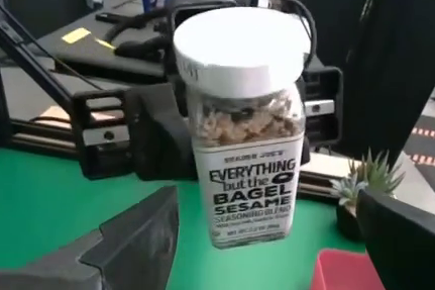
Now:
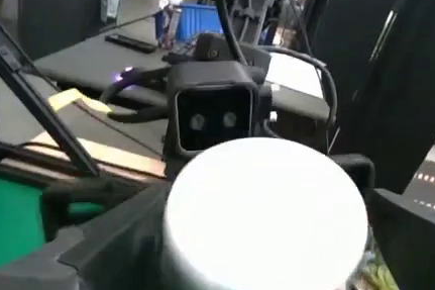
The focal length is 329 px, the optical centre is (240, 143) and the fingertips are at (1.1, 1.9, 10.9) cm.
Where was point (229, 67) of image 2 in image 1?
out of view
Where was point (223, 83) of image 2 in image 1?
[212, 3]
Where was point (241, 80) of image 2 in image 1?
[227, 0]
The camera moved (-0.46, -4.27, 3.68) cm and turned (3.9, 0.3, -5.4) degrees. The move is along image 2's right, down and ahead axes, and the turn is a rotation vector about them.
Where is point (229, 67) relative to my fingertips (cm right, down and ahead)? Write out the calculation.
Match in image 1: out of view, so can't triangulate
Depth by eye ≈ 19.8 cm
Right of the camera = (x − centre x) × depth ÷ focal length = (229 − 240) × 19.8 ÷ 329 = -0.7 cm
Down from the camera = (y − centre y) × depth ÷ focal length = (67 − 143) × 19.8 ÷ 329 = -4.6 cm
Offset = (right, down, depth) − fingertips = (-0.7, -4.6, 19.8) − (1.1, 1.9, 10.9) = (-1.8, -6.5, 8.9) cm
If I closed now, would that point be between the fingertips? no
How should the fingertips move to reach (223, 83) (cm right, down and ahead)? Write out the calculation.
Match in image 1: (212, 3)
Lens distortion: small
Without the rotation = (212, 3) rotated by (-3.9, -0.3, 5.4) degrees = (223, 27)
Disparity in y = 27 − 83 = -56 px
Pixels from centre = 27 − 143 = -116 px
Depth = (focal length × move down − pixels from centre × move ahead) ÷ disparity = (329 × (-4.27) − (-116) × 3.68) ÷ (-56) = (-1404.83 − (-426.88)) ÷ (-56) = -977.95 ÷ (-56) = 17.5 cm
Right of the camera = (x − centre x) × depth ÷ focal length = (223 − 240) × 17.5 ÷ 329 = -0.9 cm
Down from the camera = (y − centre y) × depth ÷ focal length = (83 − 143) × 17.5 ÷ 329 = -3.2 cm
Offset = (right, down, depth) − fingertips = (-0.9, -3.2, 17.5) − (1.1, 1.9, 10.9) = (-2.0, -5.1, 6.6) cm
If I closed now, would that point be between the fingertips? no
